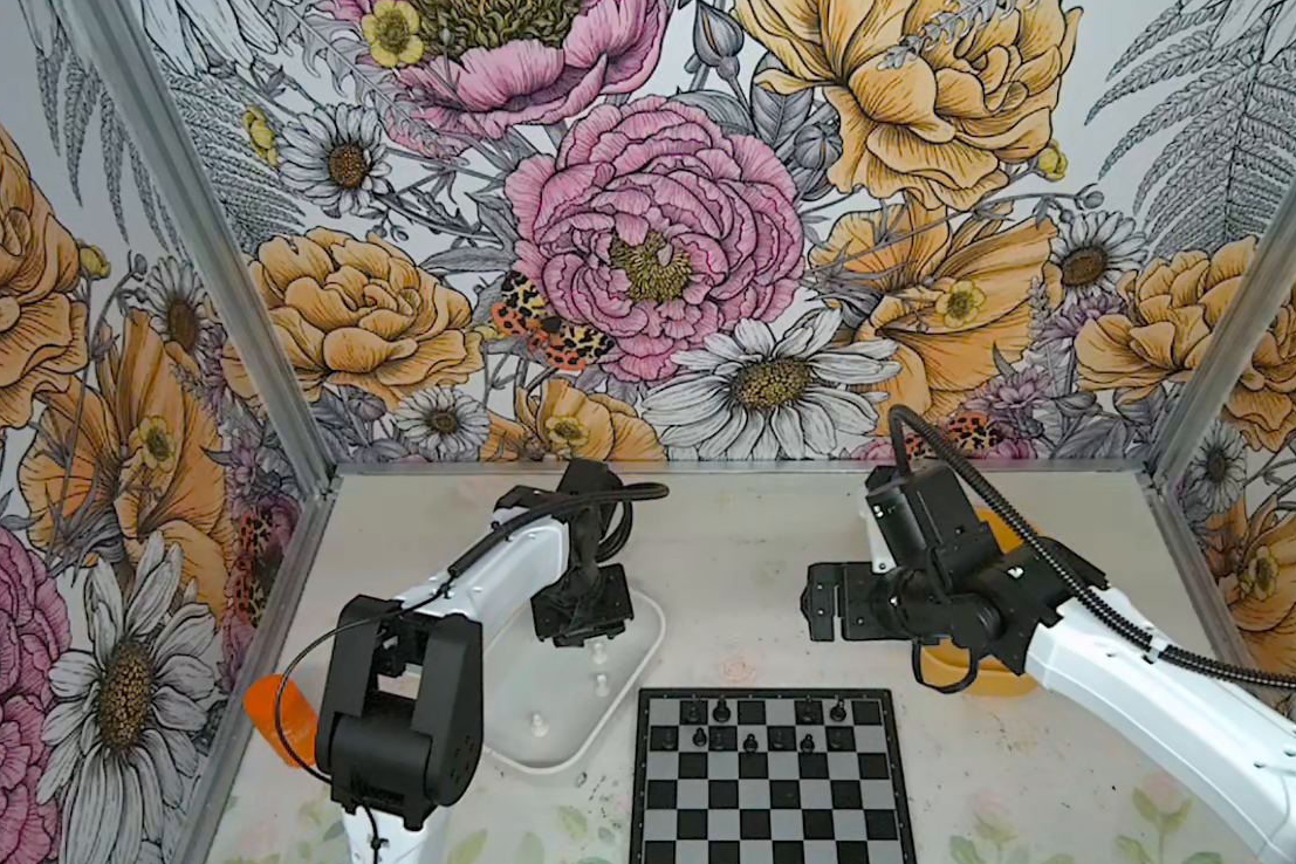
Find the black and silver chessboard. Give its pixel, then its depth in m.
(790, 836), 0.888 m
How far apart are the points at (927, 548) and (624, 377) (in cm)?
64.4
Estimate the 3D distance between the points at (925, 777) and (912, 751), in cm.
3.1
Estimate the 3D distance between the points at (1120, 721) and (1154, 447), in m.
0.88
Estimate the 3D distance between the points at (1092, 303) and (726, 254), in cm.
46.0
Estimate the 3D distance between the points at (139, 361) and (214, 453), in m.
0.15
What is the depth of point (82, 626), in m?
0.81
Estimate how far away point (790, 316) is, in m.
1.10
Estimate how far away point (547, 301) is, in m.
1.09
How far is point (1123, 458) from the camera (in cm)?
130.0
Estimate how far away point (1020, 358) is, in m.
1.16
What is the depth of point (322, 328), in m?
1.12
